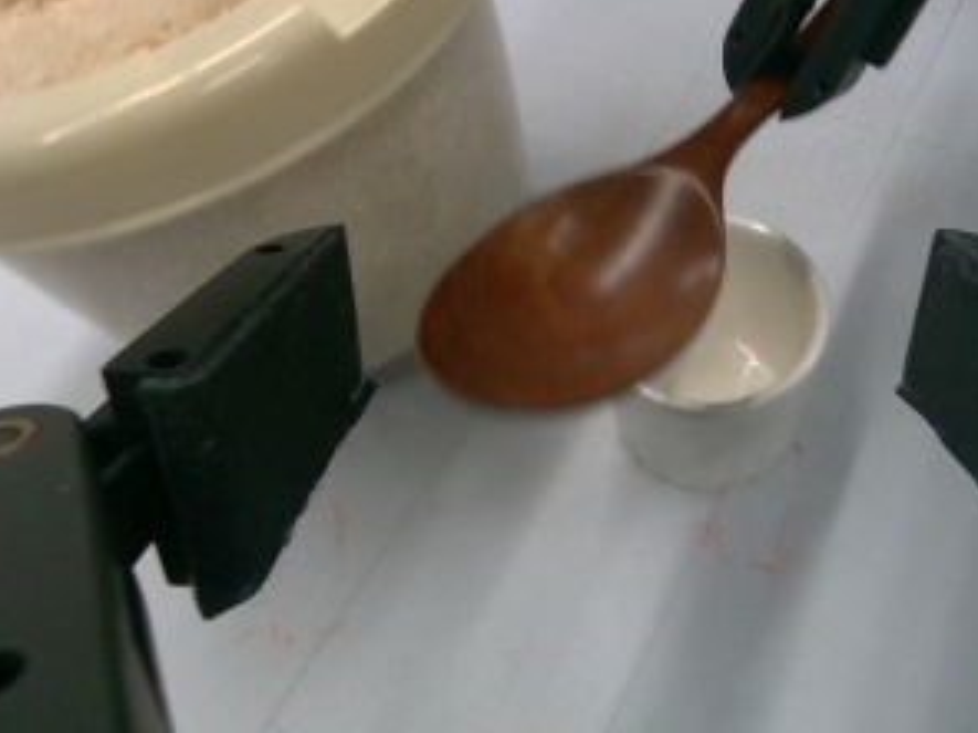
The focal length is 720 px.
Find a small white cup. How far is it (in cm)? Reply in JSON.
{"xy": [711, 412], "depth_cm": 18.2}
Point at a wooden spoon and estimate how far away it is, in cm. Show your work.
Position in the image: (568, 303)
Edges: (583, 182), (676, 350)
Apparent size = sqrt((676 - 583)^2 + (350 - 182)^2) = 192 px
Actual size ≈ 3.9 cm
Depth = focal length * actual size / apparent size = 720 * 3.9 / 192 = 14.6 cm
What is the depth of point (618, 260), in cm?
14.2
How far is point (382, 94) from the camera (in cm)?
16.2
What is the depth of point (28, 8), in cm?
21.1
